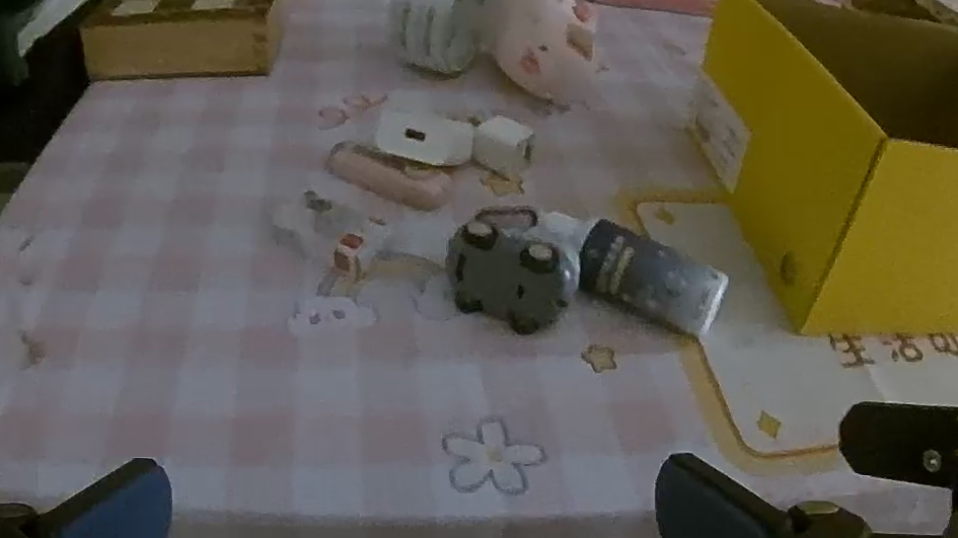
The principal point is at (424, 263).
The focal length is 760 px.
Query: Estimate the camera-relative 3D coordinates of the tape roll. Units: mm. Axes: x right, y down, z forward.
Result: (12, -175, 506)
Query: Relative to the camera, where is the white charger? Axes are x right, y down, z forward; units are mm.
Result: (18, -80, 415)
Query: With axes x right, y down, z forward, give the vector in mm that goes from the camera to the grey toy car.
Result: (40, -4, 335)
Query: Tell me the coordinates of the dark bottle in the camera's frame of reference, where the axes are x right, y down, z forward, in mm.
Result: (107, -3, 345)
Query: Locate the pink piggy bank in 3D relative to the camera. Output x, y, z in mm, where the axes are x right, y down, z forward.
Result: (84, -158, 495)
